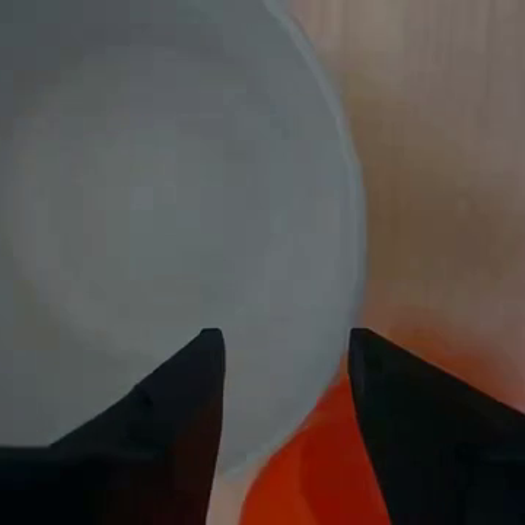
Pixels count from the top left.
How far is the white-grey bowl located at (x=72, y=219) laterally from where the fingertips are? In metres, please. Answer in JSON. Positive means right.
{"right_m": -0.084}

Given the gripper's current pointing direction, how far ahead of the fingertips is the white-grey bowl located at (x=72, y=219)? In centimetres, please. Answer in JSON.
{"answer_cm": 9.3}

